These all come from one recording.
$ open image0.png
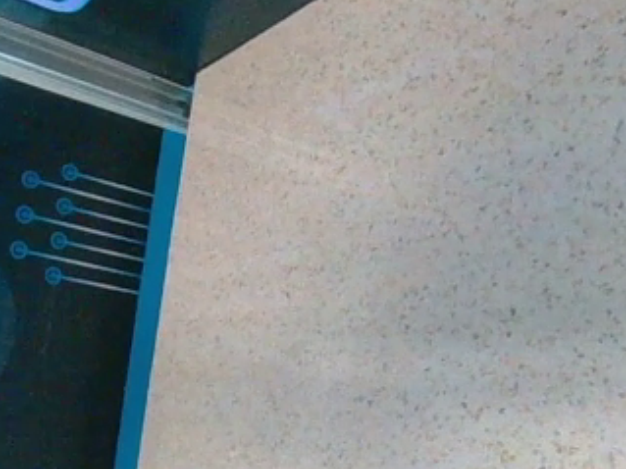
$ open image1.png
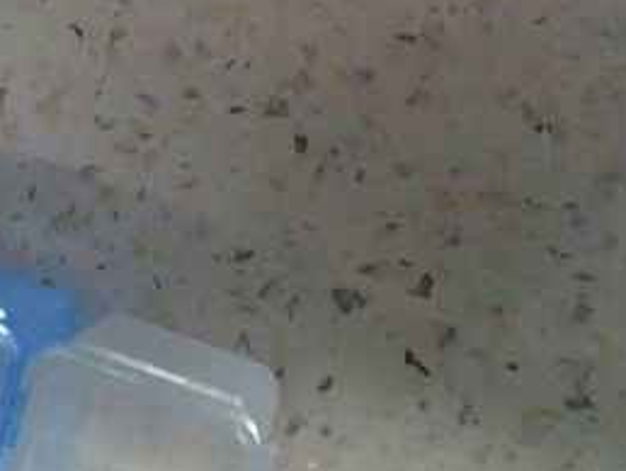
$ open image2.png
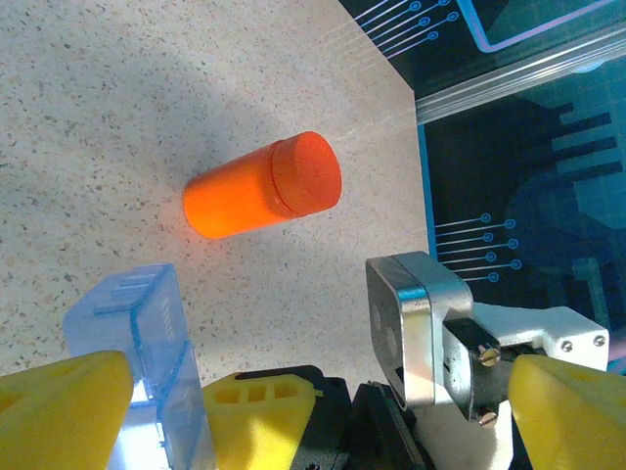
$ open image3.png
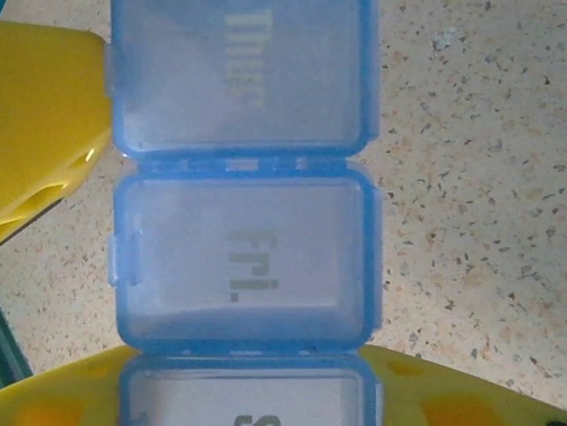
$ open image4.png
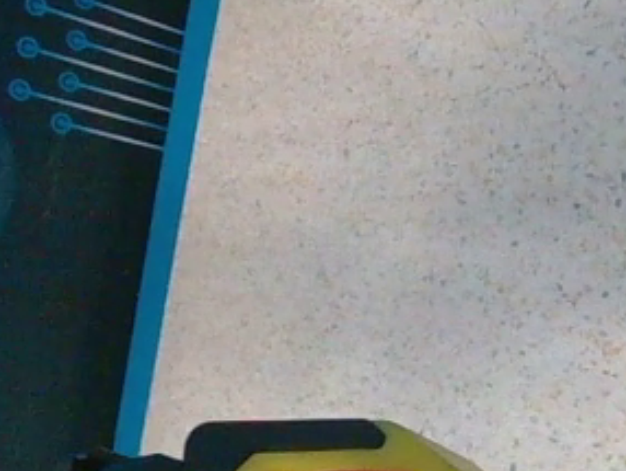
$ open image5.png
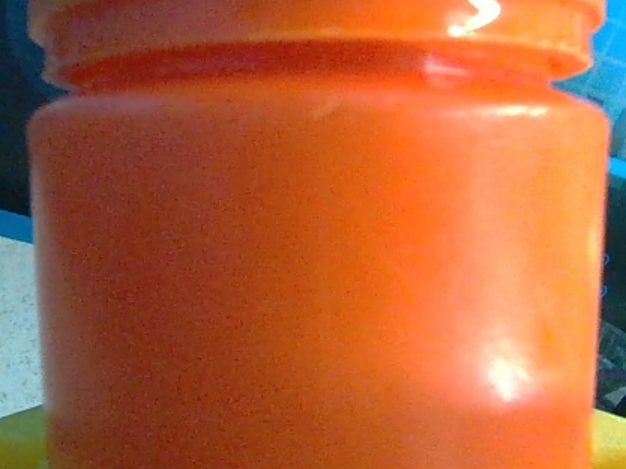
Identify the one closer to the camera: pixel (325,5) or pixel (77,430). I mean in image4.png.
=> pixel (325,5)
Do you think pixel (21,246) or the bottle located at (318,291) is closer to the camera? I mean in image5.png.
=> bottle located at (318,291)
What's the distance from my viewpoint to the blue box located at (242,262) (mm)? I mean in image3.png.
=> 71
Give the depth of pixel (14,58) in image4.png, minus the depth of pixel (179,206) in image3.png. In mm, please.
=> 654
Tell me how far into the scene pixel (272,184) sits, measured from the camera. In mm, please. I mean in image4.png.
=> 614
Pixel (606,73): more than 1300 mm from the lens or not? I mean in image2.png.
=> No
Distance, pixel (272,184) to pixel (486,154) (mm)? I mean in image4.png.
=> 209
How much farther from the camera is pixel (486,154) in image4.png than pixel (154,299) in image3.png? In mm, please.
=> 371
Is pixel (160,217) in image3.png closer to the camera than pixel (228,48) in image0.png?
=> Yes
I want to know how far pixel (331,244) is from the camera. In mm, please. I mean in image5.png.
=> 45
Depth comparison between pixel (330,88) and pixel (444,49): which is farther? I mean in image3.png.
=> pixel (444,49)
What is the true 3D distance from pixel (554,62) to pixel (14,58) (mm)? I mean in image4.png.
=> 484
